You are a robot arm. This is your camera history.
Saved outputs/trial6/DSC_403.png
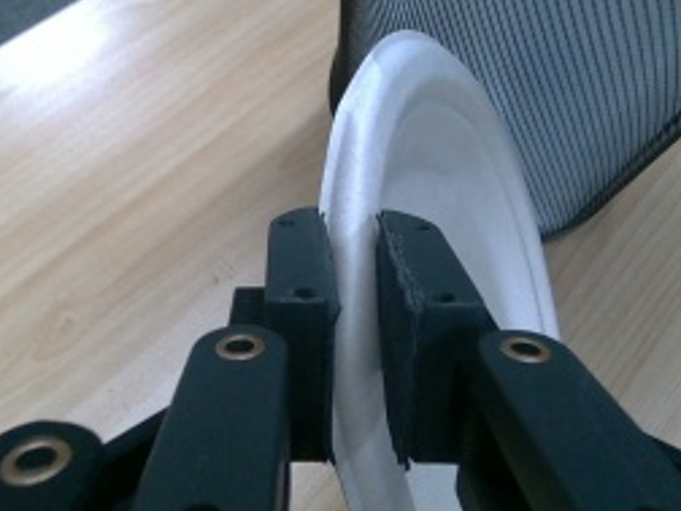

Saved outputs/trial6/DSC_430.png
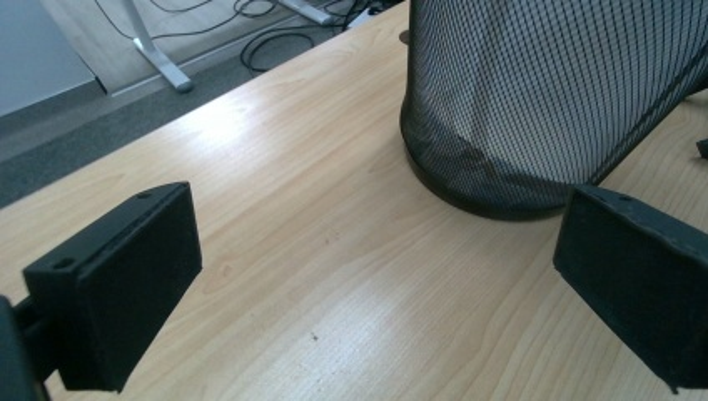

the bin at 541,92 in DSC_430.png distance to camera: 8.4 in
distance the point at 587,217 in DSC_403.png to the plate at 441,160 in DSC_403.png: 7.9 in
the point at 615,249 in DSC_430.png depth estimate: 3.0 in
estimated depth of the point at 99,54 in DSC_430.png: 64.2 in
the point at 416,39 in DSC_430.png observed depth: 10.1 in
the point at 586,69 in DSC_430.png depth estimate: 7.8 in
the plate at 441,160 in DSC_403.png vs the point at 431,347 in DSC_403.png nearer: the point at 431,347 in DSC_403.png
